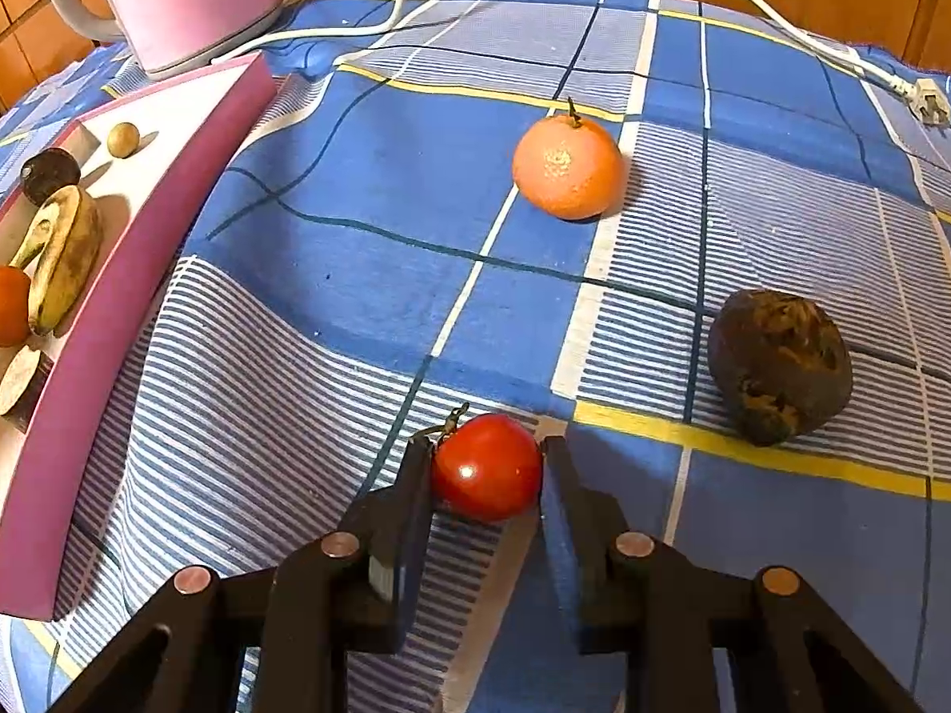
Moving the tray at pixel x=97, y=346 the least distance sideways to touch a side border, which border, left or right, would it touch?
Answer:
left
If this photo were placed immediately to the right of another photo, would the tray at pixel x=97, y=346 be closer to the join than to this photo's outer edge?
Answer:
yes
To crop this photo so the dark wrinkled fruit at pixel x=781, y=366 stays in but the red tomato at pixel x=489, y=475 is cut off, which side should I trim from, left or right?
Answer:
left
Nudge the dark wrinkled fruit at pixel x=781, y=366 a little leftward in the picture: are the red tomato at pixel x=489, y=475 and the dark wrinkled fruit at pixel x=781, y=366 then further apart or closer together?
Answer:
closer together
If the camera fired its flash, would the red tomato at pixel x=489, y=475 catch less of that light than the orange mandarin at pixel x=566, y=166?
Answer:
no
